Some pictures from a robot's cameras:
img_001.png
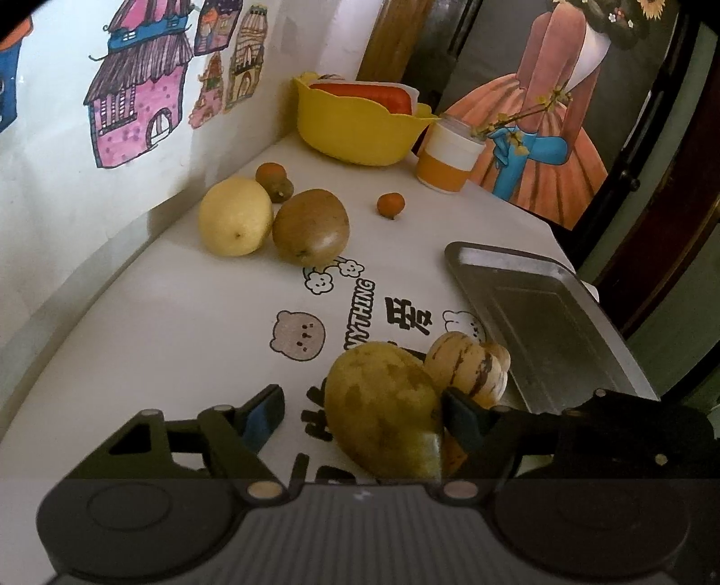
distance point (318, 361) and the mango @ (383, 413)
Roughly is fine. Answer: Approx. 75 mm.
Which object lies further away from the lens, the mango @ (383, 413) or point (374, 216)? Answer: Point (374, 216).
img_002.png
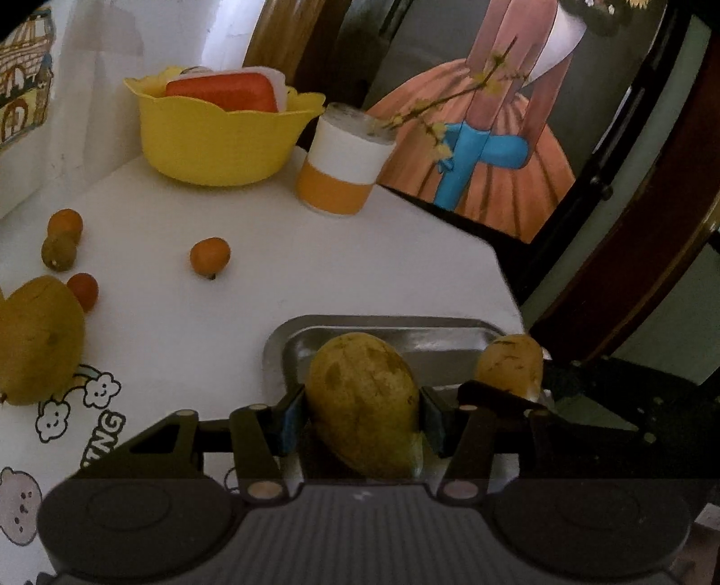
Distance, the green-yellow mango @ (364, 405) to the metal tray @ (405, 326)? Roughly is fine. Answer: Approx. 111 mm.
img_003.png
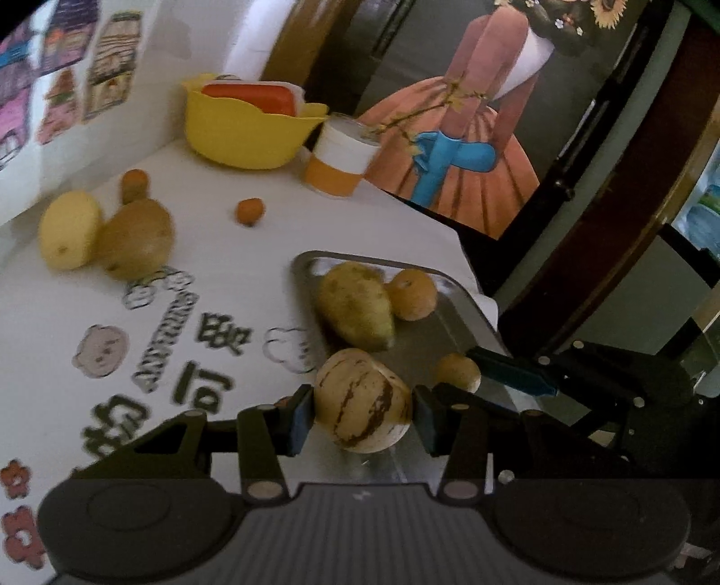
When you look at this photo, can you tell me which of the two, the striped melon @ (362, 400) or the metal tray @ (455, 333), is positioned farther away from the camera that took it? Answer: The metal tray.
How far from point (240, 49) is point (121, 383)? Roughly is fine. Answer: Approx. 544 mm.
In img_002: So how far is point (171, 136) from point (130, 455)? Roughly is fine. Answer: Approx. 266 mm.
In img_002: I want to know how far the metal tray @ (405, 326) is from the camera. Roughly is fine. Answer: Approx. 234 mm.
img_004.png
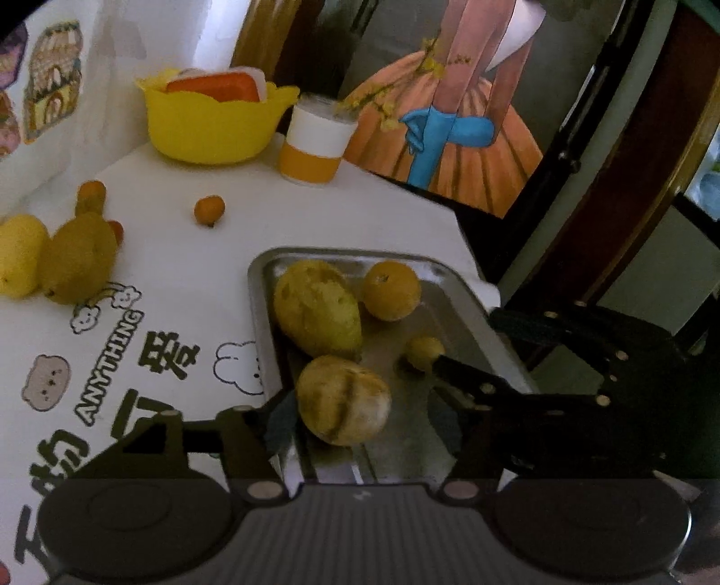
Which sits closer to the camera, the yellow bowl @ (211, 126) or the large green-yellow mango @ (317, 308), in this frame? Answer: The large green-yellow mango.
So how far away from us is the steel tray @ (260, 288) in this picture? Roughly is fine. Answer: Approx. 230 mm.
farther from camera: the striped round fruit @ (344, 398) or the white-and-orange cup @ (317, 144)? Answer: The white-and-orange cup.
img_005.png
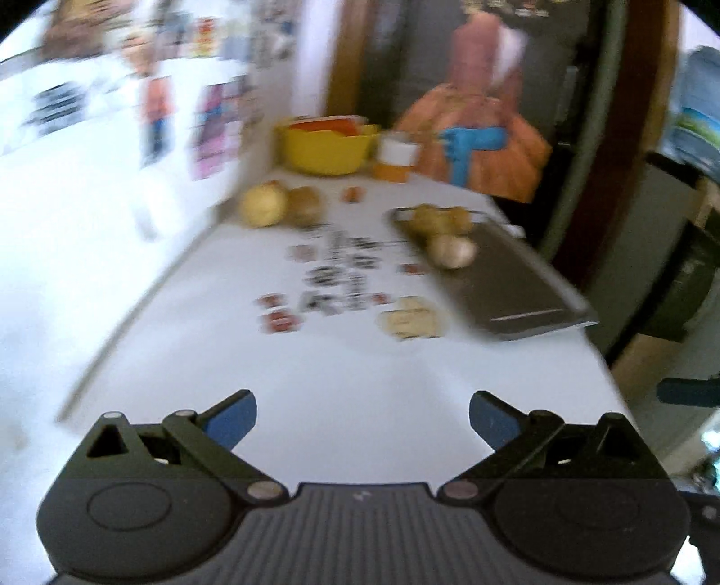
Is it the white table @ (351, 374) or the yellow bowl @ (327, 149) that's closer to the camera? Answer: The white table.
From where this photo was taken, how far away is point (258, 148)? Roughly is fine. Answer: Approx. 499 mm.
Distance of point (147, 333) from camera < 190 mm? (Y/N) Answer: N.
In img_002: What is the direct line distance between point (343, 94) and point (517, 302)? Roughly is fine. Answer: Approx. 844 mm.
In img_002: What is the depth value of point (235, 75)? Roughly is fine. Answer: Approx. 230 mm.
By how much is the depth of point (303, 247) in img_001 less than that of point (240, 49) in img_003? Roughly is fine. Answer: 185 mm.
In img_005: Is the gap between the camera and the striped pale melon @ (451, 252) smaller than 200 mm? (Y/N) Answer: N.
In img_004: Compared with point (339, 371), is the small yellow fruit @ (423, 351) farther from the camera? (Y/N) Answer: Y.
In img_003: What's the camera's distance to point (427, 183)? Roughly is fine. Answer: Approx. 845 mm.
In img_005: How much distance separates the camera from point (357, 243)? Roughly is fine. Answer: Approx. 427 mm.
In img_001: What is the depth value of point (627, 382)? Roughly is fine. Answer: Approx. 264 mm.
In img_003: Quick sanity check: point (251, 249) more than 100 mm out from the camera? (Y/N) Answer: Y.
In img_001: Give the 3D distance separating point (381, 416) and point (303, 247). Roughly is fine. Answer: Approx. 131 mm.
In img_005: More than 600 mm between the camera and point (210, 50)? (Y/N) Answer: N.
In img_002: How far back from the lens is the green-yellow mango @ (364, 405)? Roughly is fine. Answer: Approx. 130 mm.
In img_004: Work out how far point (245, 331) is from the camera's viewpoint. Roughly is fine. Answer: Approx. 212 mm.
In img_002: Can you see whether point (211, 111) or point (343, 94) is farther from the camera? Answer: Point (343, 94).
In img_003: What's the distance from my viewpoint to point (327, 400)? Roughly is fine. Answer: Approx. 129 mm.
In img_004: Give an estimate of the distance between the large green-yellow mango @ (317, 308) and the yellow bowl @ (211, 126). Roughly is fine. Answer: Approx. 254 mm.
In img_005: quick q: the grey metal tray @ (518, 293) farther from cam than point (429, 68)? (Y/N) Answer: N.
